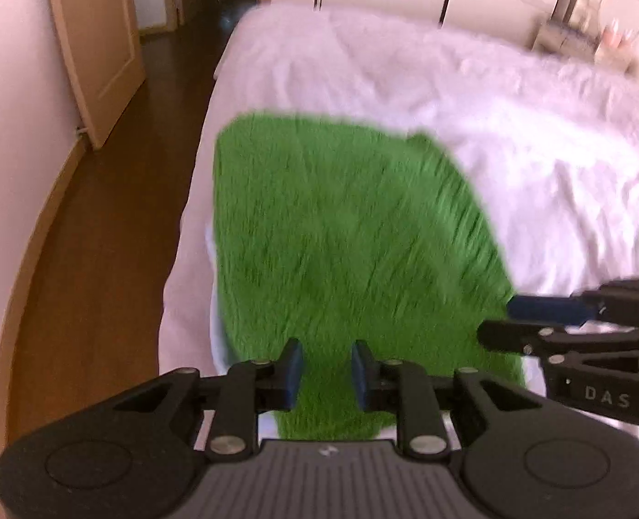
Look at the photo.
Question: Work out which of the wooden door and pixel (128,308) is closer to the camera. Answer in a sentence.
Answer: Pixel (128,308) is closer.

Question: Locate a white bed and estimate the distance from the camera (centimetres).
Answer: (543,154), 53 centimeters

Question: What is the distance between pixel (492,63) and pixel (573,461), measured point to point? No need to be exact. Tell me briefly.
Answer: Estimated: 109 centimeters.

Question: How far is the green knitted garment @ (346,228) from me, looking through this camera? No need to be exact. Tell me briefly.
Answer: Around 20 centimeters.

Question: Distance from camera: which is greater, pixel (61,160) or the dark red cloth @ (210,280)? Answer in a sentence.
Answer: There isn't a dark red cloth in this view.

